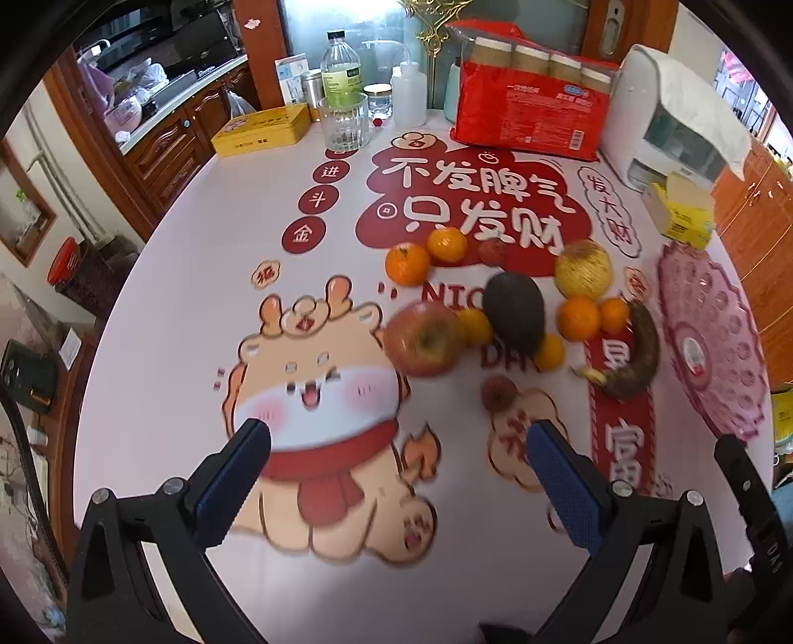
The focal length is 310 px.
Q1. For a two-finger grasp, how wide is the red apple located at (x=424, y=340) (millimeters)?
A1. Approximately 63 mm.

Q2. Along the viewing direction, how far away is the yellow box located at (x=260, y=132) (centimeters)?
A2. Approximately 42.3 cm.

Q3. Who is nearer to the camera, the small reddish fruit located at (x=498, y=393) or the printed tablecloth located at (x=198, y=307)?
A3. The small reddish fruit.

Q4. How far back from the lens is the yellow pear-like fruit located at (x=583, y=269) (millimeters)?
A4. Approximately 255 mm.

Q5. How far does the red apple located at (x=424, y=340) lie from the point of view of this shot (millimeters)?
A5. Approximately 229 mm.

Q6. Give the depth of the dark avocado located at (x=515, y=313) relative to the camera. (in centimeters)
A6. Approximately 24.2 cm.

